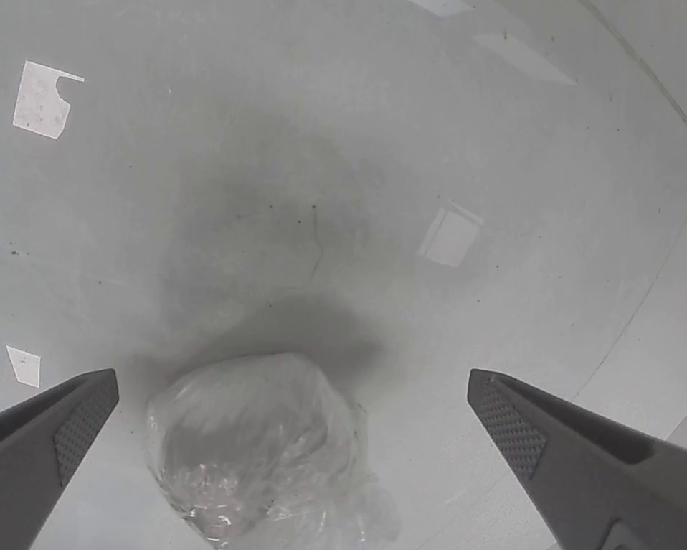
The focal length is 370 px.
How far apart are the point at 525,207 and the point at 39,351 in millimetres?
187

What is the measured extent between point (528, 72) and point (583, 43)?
0.032 metres

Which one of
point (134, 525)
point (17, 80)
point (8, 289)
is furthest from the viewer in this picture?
point (134, 525)

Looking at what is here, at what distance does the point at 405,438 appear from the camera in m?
0.194

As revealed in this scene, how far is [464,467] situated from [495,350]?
0.115m

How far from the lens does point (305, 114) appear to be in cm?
9.4

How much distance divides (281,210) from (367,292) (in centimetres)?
4.5

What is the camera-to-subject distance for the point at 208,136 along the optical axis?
0.290 ft

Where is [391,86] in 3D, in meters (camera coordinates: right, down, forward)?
(0.015, -0.052, 0.097)

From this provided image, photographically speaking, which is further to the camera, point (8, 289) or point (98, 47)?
point (8, 289)

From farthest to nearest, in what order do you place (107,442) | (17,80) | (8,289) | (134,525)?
(134,525)
(107,442)
(8,289)
(17,80)

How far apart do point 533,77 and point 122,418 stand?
0.655ft

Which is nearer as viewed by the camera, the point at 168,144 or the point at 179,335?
the point at 168,144

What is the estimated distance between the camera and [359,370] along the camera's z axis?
153mm

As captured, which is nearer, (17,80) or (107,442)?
(17,80)

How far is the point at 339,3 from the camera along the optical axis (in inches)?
3.17

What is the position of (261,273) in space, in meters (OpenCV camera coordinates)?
(-0.026, 0.000, 0.115)

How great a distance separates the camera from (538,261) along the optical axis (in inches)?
6.12

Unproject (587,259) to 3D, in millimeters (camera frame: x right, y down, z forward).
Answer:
(120, -3, 169)

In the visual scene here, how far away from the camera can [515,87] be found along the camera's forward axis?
0.359 feet

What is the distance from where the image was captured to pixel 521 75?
0.354 feet

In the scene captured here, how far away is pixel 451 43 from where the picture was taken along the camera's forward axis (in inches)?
3.75

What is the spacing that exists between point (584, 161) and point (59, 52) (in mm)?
187
